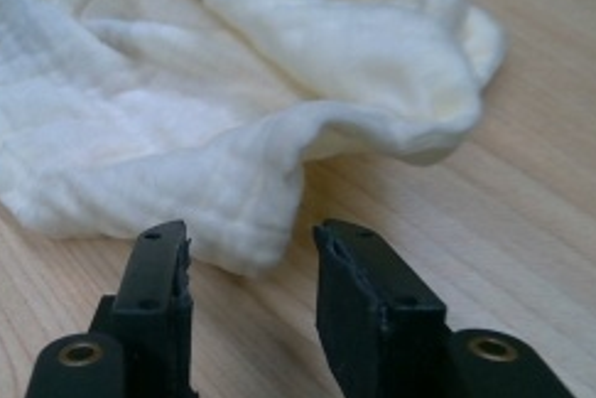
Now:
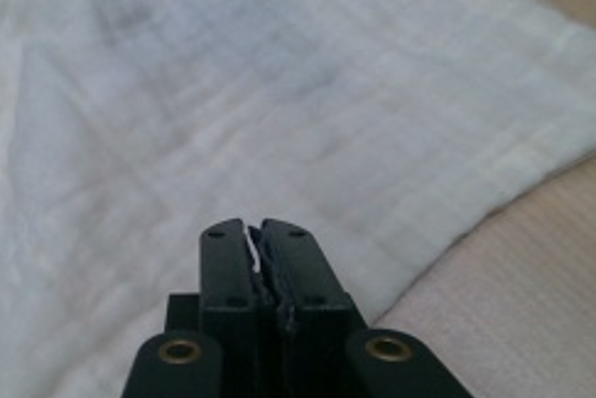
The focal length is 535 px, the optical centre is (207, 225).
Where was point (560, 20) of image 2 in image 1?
out of view
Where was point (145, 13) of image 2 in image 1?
out of view
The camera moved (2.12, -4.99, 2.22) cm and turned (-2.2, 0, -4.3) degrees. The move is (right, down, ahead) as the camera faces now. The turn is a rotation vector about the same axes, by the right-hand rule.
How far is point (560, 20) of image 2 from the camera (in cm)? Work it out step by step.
In image 1: out of view, so can't triangulate
Depth by eye ≈ 15.3 cm
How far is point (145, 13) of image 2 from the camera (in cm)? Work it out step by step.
In image 1: out of view, so can't triangulate
Depth by eye ≈ 16.6 cm
